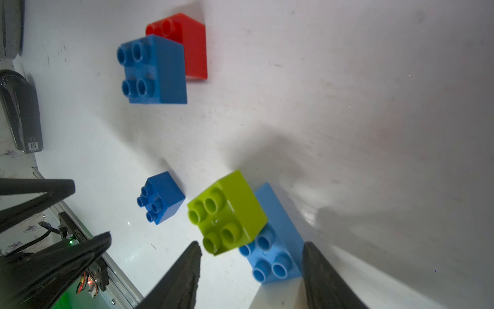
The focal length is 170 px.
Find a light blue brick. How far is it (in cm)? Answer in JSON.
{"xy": [273, 253], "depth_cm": 9.6}
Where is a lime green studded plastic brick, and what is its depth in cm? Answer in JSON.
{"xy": [227, 214], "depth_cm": 8.6}
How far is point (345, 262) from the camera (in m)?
0.101
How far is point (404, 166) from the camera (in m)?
0.078
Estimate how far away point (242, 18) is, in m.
0.096
